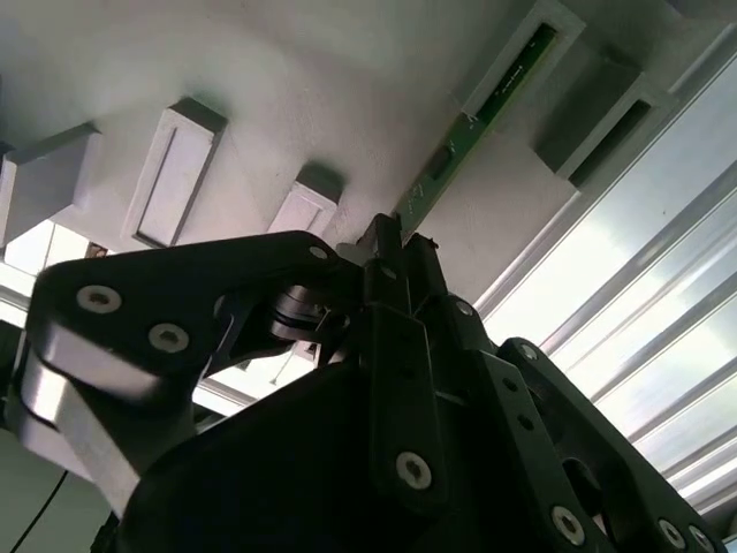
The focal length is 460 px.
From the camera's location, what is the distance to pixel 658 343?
209 millimetres

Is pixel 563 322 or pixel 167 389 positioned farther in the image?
pixel 563 322

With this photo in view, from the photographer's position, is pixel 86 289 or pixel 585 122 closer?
pixel 86 289

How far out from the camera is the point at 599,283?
19.5cm

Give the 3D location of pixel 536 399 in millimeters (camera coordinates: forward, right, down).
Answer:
(112, 42, 31)

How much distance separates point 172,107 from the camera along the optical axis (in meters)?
0.147

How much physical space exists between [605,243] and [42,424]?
0.191m

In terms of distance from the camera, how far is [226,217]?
17.8 centimetres

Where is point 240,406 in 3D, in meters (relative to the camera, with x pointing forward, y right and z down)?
(0.245, -0.068, 0.072)

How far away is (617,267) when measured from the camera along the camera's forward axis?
0.626 feet

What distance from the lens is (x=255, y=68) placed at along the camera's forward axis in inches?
5.87

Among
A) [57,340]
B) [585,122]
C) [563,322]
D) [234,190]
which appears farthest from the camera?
[563,322]

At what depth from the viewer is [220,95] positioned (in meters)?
0.154

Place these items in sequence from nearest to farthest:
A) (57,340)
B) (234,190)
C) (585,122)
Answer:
(57,340) → (585,122) → (234,190)

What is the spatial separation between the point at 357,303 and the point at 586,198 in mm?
112

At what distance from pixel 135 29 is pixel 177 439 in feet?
0.444

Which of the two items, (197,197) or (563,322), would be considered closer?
(197,197)

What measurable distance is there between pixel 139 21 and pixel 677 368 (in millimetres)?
264

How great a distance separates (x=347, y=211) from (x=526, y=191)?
6.7cm

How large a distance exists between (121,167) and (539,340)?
0.192m

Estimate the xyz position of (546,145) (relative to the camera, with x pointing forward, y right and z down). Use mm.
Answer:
(153, 60, -43)

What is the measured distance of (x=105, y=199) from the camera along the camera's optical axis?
177 mm

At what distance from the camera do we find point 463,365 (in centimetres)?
10.2
